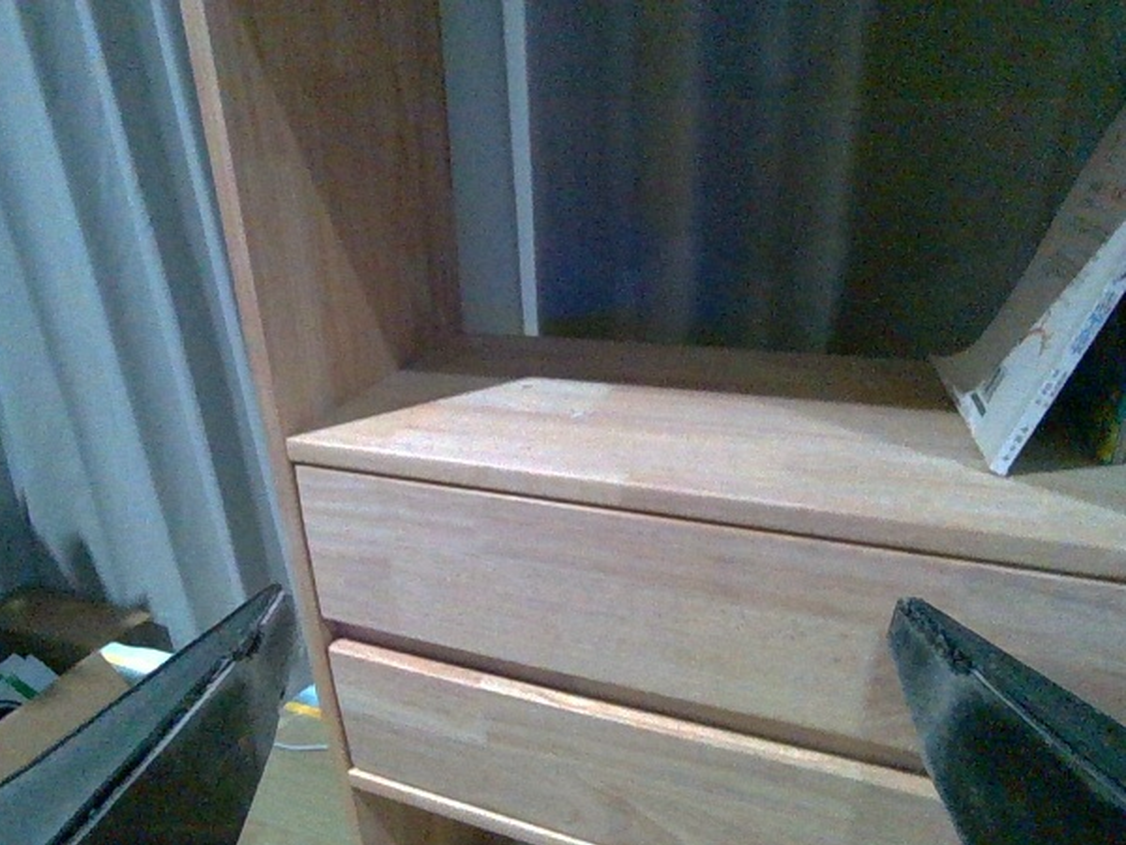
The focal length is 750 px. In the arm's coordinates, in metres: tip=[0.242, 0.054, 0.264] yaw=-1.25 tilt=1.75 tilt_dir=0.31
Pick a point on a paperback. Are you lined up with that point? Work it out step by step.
Paperback: pixel (1051, 359)
Where the gripper would land if it went straight down: below the image
Gap right in the image ≈ 0.273 m
Gap up in the image ≈ 0.299 m
Image right, in the arm's axes = (cos(yaw), sin(yaw)) = (cos(-1.25), sin(-1.25)) = (0.315, -0.949)
Image up, in the arm's axes = (-sin(yaw), cos(yaw)) = (0.949, 0.315)
Move = gap right * image right + gap up * image up = 0.273 * (0.315, -0.949) + 0.299 * (0.949, 0.315) = (0.370, -0.165) m
Target = tip + move = (0.242, 0.054) + (0.370, -0.165) = (0.612, -0.111) m
Length of the move = sqrt(0.370^2 + (-0.165)^2) = 0.405 m
Lined up (within 0.02 m)? 0.405 >= 0.02, so no
